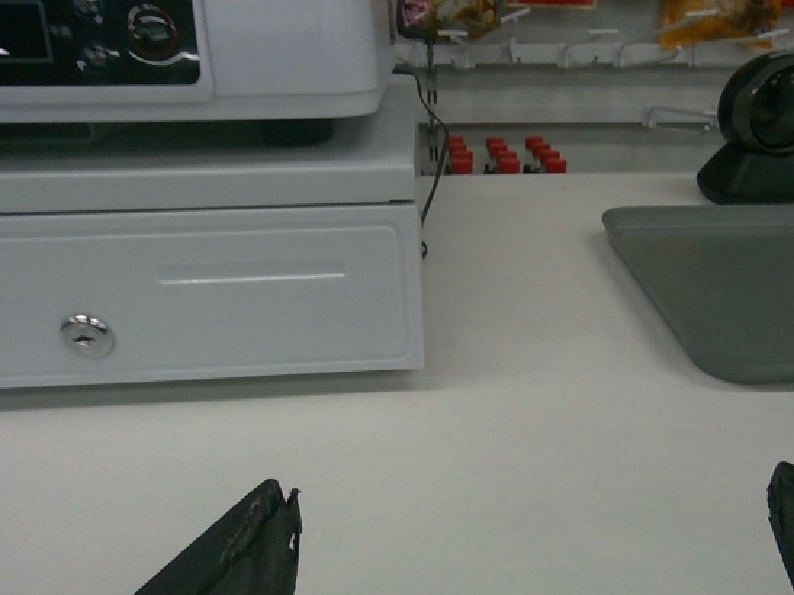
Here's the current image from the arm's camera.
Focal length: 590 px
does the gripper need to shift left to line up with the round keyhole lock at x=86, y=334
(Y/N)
Y
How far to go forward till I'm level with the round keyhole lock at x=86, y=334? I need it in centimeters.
14.6
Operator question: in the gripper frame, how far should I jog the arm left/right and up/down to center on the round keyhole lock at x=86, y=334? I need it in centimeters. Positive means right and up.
[-17.2, -4.8]
